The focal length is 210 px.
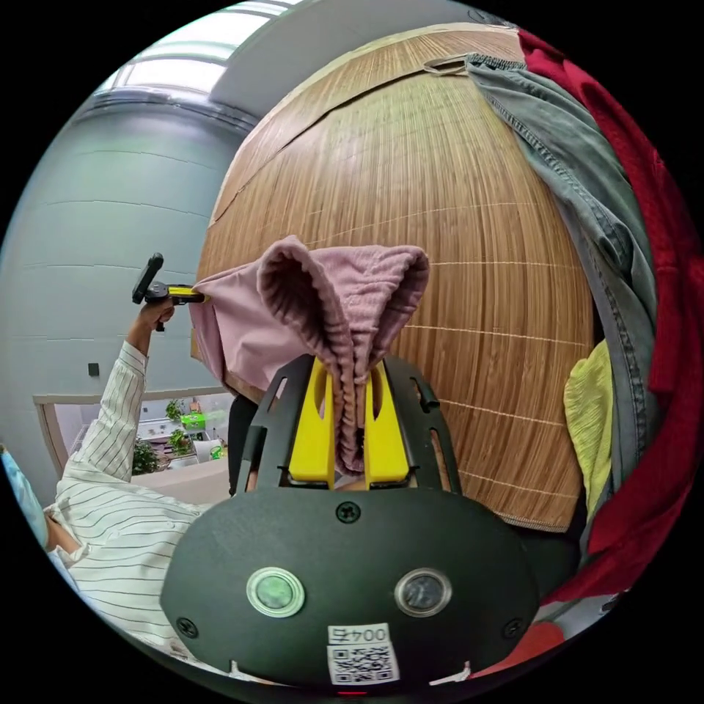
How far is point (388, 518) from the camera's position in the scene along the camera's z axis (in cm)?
4.5

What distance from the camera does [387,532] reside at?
4.2 centimetres
